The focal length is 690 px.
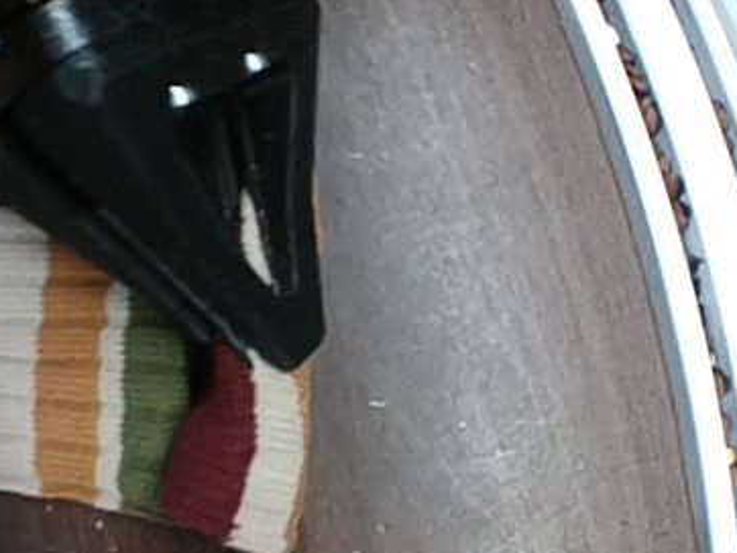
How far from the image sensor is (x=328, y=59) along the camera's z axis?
0.603 ft

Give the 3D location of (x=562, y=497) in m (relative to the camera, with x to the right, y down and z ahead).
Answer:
(0.053, 0.057, 0.172)

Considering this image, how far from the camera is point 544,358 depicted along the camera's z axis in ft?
0.58

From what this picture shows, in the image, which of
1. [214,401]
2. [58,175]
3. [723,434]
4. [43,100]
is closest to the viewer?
[43,100]

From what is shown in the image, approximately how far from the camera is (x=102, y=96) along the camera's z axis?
92mm

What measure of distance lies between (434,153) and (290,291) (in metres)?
0.07

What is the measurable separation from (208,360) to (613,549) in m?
0.12

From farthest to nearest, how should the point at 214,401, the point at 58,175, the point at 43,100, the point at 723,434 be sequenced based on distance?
the point at 723,434 > the point at 214,401 > the point at 58,175 > the point at 43,100

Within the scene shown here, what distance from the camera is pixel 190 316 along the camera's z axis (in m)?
0.13

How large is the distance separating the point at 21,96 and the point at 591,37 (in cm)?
16.7

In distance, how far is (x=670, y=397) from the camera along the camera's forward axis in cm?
18.1

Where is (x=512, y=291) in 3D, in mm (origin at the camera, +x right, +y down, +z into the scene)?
(38, 4, 179)

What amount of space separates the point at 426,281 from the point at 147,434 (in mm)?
79

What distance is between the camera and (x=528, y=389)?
0.17 metres

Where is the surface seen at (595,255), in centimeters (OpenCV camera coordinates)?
(6.3, -0.7, 18.5)

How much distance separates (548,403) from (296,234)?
8.3cm

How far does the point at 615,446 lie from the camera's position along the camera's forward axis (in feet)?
0.58

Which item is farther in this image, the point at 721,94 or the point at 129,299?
the point at 721,94

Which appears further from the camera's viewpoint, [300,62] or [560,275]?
[560,275]

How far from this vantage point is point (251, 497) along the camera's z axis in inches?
5.27

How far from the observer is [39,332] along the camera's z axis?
15.5 centimetres

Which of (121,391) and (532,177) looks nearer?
(121,391)

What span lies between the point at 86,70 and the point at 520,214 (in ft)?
0.41
